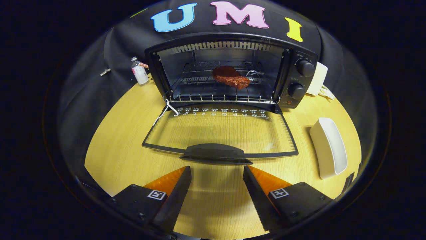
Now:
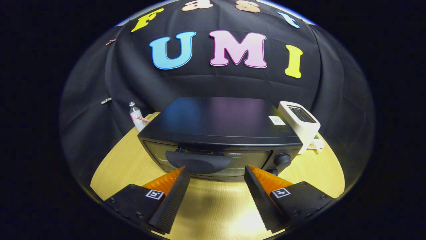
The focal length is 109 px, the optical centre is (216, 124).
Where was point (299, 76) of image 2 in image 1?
[300, 40]
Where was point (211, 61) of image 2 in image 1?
[214, 21]
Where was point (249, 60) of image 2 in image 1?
[251, 22]
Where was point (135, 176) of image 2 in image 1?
[134, 123]
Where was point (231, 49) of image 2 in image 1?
[233, 13]
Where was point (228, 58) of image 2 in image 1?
[230, 19]
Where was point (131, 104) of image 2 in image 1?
[133, 58]
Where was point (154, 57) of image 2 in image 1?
[155, 25]
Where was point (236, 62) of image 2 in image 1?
[238, 22]
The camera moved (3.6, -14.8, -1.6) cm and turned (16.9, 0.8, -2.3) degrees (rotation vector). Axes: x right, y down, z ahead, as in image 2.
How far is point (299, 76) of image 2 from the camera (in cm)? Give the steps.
In image 1: (300, 40)
Lens distortion: too large to triangulate
Estimated depth: about 53.8 cm
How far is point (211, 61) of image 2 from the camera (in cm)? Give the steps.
In image 1: (214, 21)
Lens distortion: too large to triangulate
Estimated depth: about 54.3 cm
